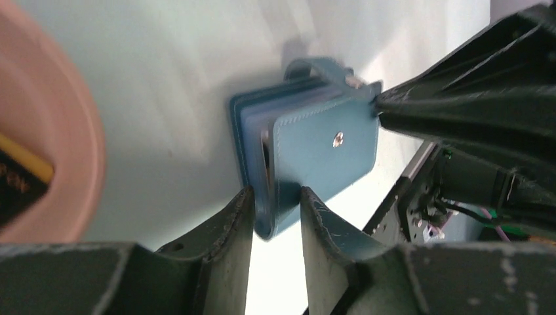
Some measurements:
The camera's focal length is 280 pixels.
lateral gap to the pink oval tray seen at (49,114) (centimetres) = left: 6.8
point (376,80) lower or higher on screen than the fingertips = higher
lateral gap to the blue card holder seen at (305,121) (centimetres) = right: 1.4
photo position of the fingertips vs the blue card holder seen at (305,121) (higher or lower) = lower
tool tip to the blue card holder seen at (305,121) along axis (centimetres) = 1.6
